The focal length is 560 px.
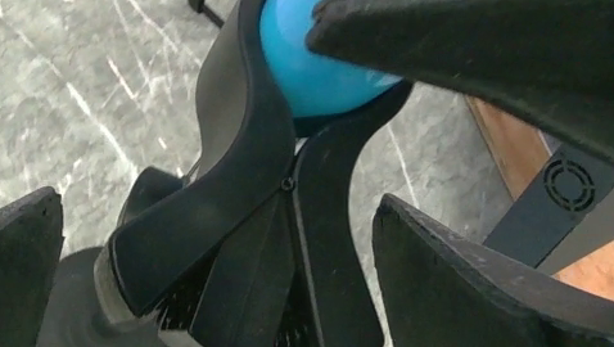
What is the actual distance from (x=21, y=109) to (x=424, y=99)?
0.38 metres

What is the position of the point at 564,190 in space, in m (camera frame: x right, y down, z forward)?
(0.179, 0.011, 0.415)

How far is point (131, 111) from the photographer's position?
0.44m

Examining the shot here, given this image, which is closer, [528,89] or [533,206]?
[528,89]

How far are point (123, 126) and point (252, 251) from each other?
0.36 metres

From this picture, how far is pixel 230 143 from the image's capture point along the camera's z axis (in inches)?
4.25

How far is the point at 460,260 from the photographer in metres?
0.10

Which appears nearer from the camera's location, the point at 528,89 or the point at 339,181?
the point at 528,89

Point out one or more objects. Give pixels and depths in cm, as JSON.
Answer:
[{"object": "clip", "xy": [262, 237], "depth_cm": 11.1}]

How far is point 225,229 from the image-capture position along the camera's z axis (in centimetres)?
10.5

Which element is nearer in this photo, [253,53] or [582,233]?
[253,53]

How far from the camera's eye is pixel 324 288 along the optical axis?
0.11 metres

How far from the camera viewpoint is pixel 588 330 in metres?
0.07

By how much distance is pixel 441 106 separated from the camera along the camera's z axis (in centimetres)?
58.7

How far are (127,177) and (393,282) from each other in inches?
13.02

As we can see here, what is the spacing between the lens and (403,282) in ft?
0.41

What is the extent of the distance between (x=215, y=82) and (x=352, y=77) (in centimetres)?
3.7

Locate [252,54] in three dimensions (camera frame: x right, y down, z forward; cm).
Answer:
(-1.2, -2.5, 11.4)
